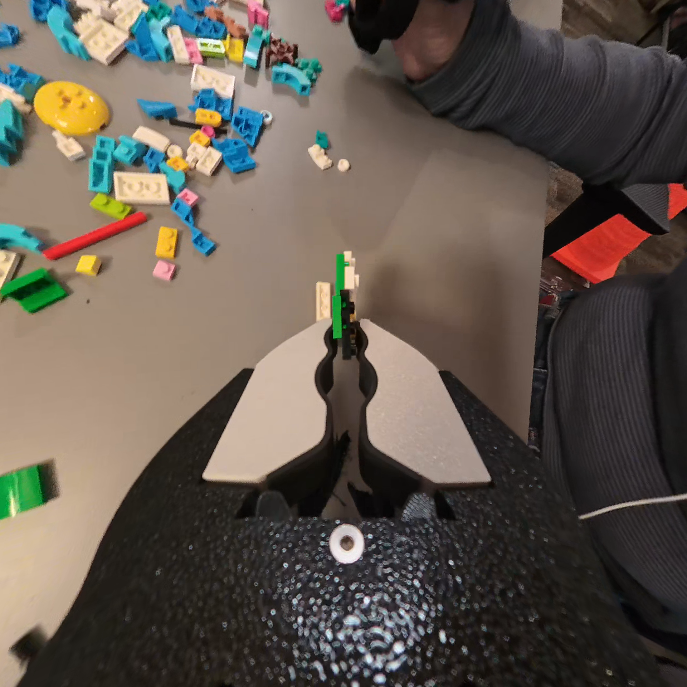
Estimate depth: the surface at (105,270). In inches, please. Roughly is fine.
6 inches.
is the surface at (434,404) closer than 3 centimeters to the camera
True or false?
False.
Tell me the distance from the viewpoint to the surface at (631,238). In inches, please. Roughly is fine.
45 inches.
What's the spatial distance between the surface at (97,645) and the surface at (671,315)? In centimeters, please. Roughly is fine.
38 centimeters.
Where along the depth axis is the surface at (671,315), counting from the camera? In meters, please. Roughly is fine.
0.25 meters.
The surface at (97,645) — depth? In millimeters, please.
39 millimeters.
